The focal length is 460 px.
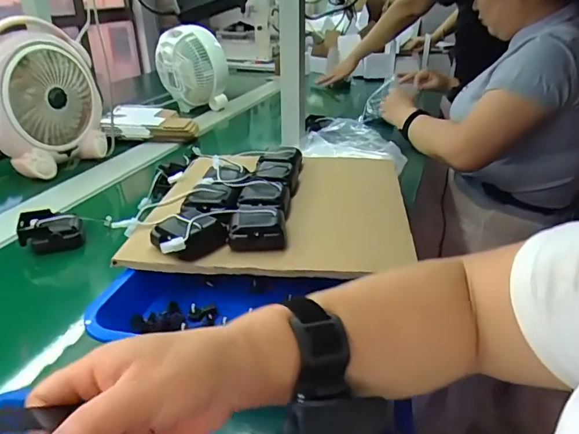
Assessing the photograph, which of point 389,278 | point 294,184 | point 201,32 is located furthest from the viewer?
point 201,32

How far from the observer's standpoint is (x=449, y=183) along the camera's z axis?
0.982 meters

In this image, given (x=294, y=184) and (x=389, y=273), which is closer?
(x=389, y=273)

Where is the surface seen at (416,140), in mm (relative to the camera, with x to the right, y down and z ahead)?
(261, -156, 942)

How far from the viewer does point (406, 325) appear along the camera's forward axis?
31.6 centimetres

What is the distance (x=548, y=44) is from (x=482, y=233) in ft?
1.337

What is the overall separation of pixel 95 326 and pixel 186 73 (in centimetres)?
102.9

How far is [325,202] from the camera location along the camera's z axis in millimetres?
886

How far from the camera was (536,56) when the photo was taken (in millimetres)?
816

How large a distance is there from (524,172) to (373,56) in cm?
82.4

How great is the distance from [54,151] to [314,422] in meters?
0.834

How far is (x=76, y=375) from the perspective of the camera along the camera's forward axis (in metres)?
0.245

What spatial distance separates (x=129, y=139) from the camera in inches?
43.08

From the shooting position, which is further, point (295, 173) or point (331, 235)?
point (331, 235)

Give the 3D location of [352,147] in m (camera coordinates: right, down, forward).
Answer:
(0.131, -0.146, 0.958)

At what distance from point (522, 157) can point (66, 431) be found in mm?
923

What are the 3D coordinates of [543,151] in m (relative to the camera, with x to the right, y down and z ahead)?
(0.497, -0.128, 0.899)

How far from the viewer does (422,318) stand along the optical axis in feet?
1.064

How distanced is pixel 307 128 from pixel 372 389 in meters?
0.818

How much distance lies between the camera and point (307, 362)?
281mm

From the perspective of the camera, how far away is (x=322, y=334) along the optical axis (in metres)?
0.289

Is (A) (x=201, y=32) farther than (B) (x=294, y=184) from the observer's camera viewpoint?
Yes

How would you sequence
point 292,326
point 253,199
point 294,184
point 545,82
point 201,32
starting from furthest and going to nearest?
point 201,32 > point 545,82 > point 294,184 > point 253,199 > point 292,326
